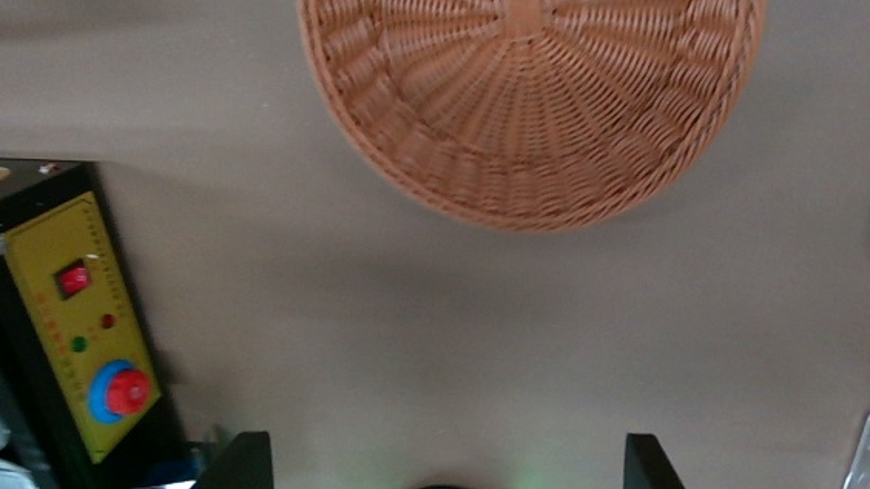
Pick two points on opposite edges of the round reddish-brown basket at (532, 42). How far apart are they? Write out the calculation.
Real span ≈ 28.6 cm
Edges: (307, 50), (755, 50)
Apparent span = 755 - 307 = 448 px
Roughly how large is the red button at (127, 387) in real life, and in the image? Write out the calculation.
Real span ≈ 4.0 cm
Edges: (127, 370), (127, 414)
Apparent span = 414 - 370 = 44 px
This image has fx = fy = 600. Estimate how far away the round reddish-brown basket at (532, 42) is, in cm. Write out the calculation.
Distance from the camera = focal length × real span / apparent span = 600 × 28.6 / 448 = 38.3 cm
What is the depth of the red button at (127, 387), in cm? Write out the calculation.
Distance from the camera = focal length × real span / apparent span = 600 × 4.0 / 44 = 54.5 cm
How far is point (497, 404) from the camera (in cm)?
59.3
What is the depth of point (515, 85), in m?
0.438
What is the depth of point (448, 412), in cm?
60.6
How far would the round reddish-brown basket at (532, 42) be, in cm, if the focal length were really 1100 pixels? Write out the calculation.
Distance from the camera = focal length × real span / apparent span = 1100 × 28.6 / 448 = 70.2 cm
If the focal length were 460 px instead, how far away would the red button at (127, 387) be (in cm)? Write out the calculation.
Distance from the camera = focal length × real span / apparent span = 460 × 4.0 / 44 = 41.8 cm
